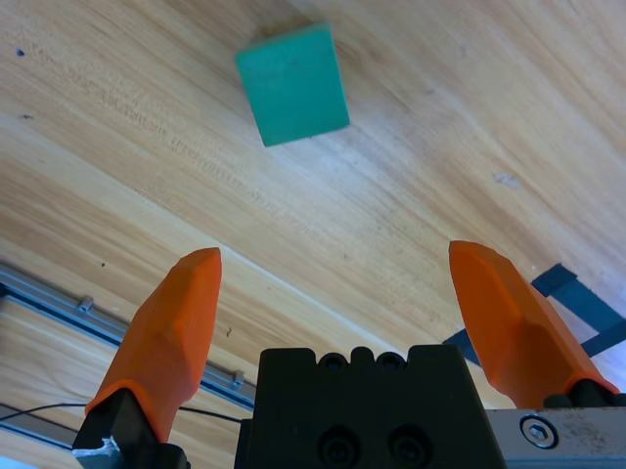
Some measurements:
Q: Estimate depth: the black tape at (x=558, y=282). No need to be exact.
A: 263mm, roughly.
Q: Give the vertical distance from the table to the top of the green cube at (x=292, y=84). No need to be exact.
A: It reaches 42mm.
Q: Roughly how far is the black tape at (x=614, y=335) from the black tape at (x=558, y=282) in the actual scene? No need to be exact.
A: It's about 78mm.
